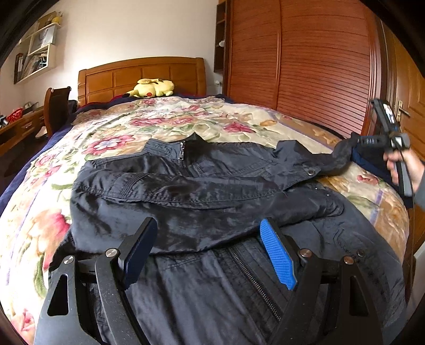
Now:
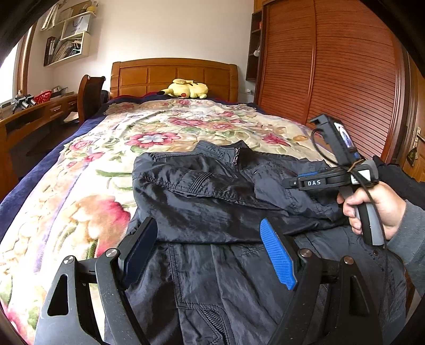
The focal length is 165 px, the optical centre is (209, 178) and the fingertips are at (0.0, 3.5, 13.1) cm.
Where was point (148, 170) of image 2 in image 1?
[84, 179]
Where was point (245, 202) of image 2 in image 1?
[179, 203]
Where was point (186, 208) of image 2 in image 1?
[115, 215]
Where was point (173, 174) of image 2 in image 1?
[106, 180]
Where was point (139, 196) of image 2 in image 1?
[73, 208]
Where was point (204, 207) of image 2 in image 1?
[131, 213]
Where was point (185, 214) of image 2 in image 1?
[112, 222]
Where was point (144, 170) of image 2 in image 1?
[81, 180]
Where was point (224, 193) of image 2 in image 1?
[155, 195]
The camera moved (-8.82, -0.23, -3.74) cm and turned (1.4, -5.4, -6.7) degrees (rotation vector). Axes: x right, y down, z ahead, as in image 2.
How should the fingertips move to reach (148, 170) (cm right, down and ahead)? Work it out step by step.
In image 1: (84, 179)
Lens distortion: too large to triangulate
Depth by eye: about 29.2 cm
Right of the camera: about -11.4 cm
Down from the camera: about -1.5 cm
From the fingertips = (right, down, depth) - fingertips = (-11.4, -1.5, 29.2) - (0.0, 3.5, 13.1) = (-11.4, -5.0, 16.1) cm
Would the fingertips close on that exact spot? no
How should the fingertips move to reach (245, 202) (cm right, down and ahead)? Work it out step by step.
In image 1: (179, 203)
Lens distortion: small
Without the rotation = (179, 203) rotated by (-1.4, 5.4, 6.7) degrees = (192, 204)
Parallax in x = 192 - 245 = -53 px
Pixels from centre = 192 - 209 = -17 px
Depth = (focal length * move right - pixels from centre * move ahead) / parallax = (165 * (-8.82) - (-17) * (-3.74)) / (-53) = (-1455.3 - 63.58) / (-53) = -1518.88 / (-53) = 28.7 cm
Right of the camera = (x - centre x) * depth / focal length = (245 - 209) * 28.7 / 165 = 6.3 cm
Down from the camera = (y - centre y) * depth / focal length = (202 - 178) * 28.7 / 165 = 4.2 cm
From the fingertips = (right, down, depth) - fingertips = (6.3, 4.2, 28.7) - (0.0, 3.5, 13.1) = (6.3, 0.7, 15.6) cm
Would the fingertips close on that exact spot? no
